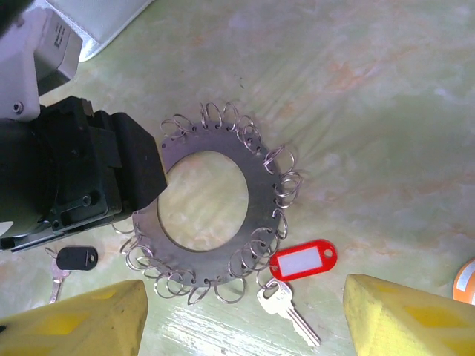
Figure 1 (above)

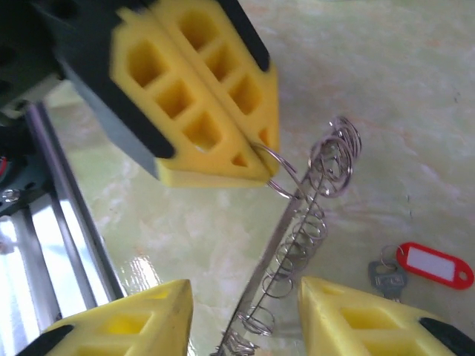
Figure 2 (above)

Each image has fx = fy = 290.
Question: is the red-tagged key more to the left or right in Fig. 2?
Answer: right

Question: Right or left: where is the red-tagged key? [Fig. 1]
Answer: right

